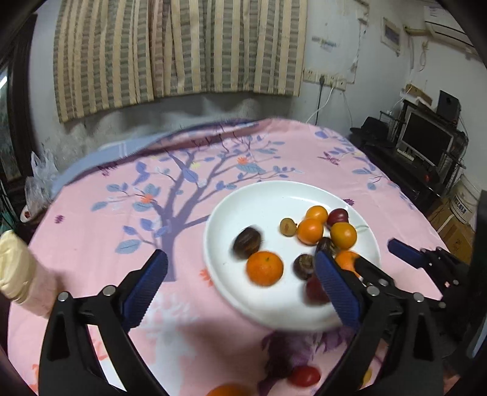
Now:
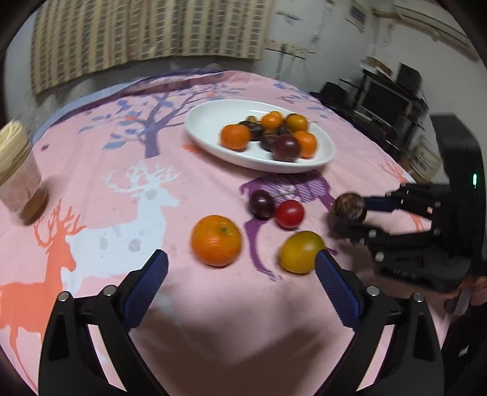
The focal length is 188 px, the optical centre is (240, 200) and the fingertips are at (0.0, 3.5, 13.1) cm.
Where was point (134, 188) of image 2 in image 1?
[150, 326]
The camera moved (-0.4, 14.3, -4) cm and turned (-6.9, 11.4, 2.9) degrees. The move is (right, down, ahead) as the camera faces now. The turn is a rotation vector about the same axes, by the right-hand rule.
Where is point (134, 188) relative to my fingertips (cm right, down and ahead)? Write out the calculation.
Same point in image 1: (150, 326)
Lens distortion: too large to triangulate
Depth by eye ≈ 19.2 cm
Right of the camera ≈ -12.4 cm
Down from the camera ≈ -1.4 cm
Offset = (right, down, depth) - fingertips = (-12.4, -1.4, 19.2) - (0.0, 3.5, 13.1) = (-12.4, -4.9, 6.1) cm
Would closing now pinch that exact spot? no
